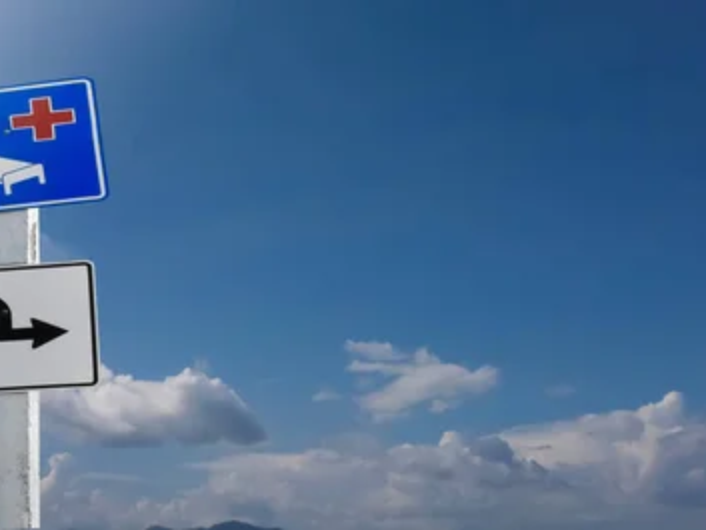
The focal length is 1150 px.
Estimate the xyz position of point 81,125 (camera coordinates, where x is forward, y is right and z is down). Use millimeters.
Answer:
(6054, -1445, -745)

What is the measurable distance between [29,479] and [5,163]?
1.66 metres

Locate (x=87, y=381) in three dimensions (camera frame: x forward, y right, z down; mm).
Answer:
(5586, -1303, 570)

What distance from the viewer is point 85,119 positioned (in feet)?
19.9

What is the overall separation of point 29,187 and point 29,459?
4.65 ft

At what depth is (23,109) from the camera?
6079 millimetres

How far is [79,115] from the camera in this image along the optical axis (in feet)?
19.9

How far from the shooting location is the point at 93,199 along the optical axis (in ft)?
19.5

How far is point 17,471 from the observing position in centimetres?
567

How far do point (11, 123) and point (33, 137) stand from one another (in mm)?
156

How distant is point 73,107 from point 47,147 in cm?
26

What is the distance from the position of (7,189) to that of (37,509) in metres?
1.66

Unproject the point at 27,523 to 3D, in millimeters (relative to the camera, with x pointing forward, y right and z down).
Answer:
(5619, -1613, 1279)

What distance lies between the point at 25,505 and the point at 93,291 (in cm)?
111

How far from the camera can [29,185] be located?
19.6 ft

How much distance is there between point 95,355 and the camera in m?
5.60

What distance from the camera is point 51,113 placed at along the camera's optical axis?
19.9 feet

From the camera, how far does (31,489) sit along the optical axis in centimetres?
565
